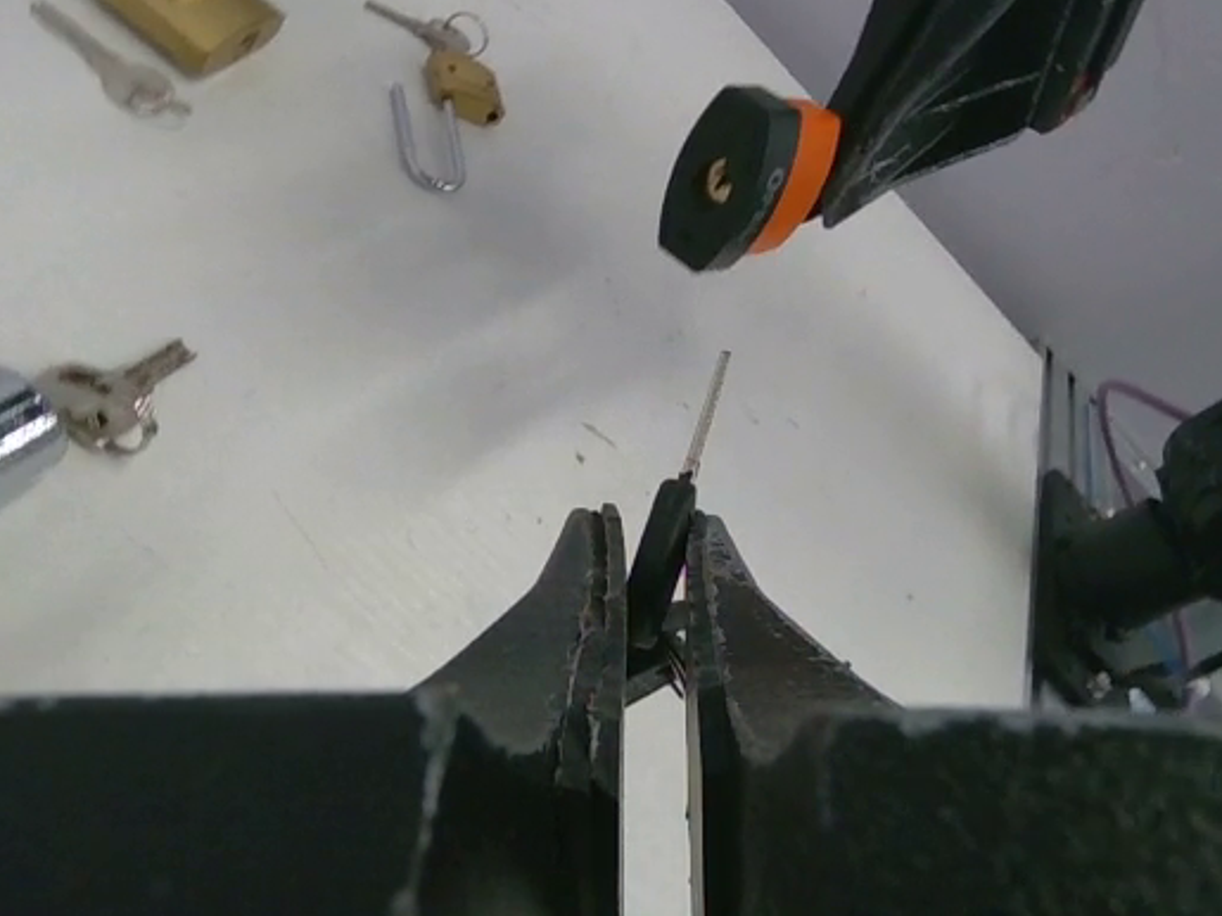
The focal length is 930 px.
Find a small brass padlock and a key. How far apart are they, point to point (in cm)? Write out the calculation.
Small brass padlock: at (461, 81), depth ≈ 38.0 cm
Key: at (103, 406), depth ≈ 21.3 cm
Gap across the image ≈ 14.4 cm
Depth gap = 38.0 − 21.3 = 16.7 cm
Distance = √(gap across the image² + depth gap²) = √(14.4² + 16.7²) = 22.1 cm
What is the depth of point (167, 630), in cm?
20.2
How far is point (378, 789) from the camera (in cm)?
3.7
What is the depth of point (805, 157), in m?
0.236
